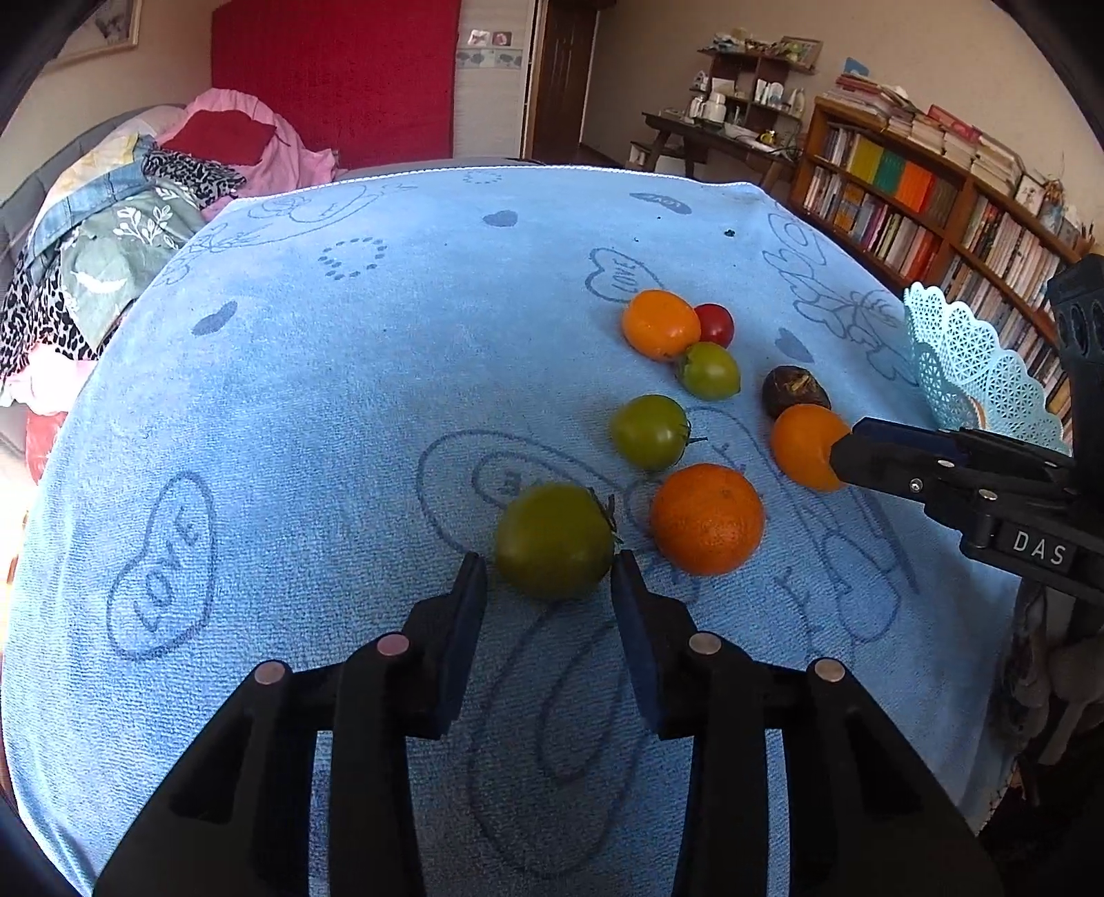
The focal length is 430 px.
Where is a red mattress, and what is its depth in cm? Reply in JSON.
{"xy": [385, 107], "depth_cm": 192.4}
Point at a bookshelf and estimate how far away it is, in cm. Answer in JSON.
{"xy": [849, 188], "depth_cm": 114.8}
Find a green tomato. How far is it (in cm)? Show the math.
Pixel: (649, 431)
Edges: (619, 453), (684, 412)
Apparent size = √((684 − 619)² + (453 − 412)²) = 77 px
Physical size ≈ 3.0 cm
Depth = focal length × physical size ÷ apparent size = 430 × 3.0 ÷ 77 = 16.8 cm
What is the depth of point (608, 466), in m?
0.165
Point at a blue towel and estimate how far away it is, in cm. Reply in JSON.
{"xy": [319, 409], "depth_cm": 16.3}
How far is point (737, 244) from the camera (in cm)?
35.1
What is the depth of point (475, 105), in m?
2.308
